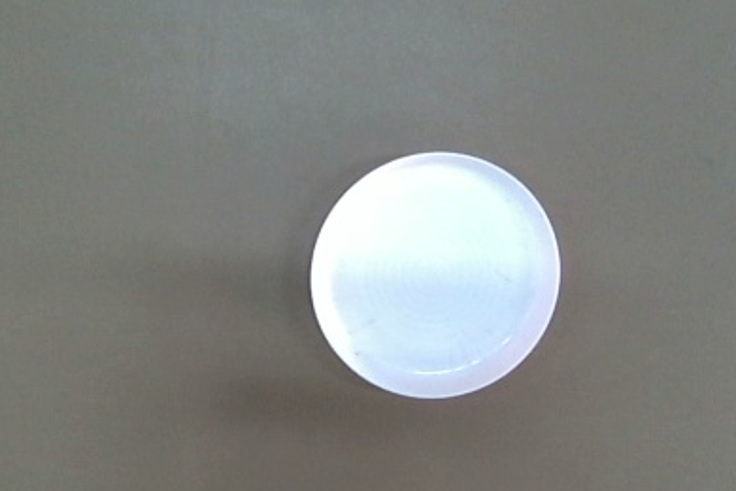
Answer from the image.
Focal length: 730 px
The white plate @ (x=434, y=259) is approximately 18.6 centimetres in width.
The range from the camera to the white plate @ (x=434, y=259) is 55.0 centimetres.
